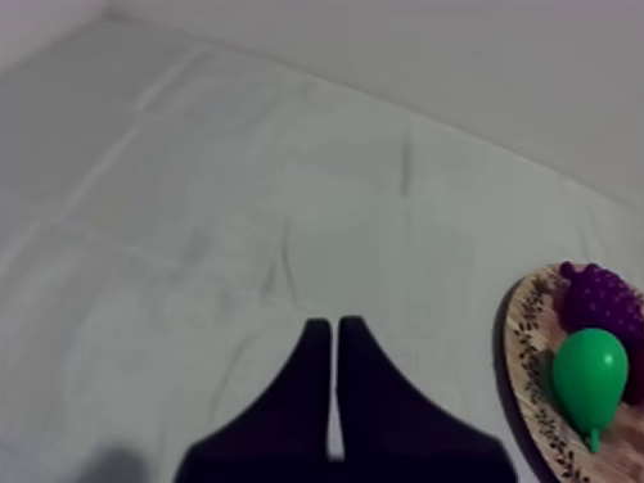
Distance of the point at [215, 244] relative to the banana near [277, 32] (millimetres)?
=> I can't spot any banana.
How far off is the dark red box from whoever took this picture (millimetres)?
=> There isn't a dark red box in this view.
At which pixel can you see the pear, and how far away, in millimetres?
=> [590, 373], 310 mm
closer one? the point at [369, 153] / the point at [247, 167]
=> the point at [247, 167]
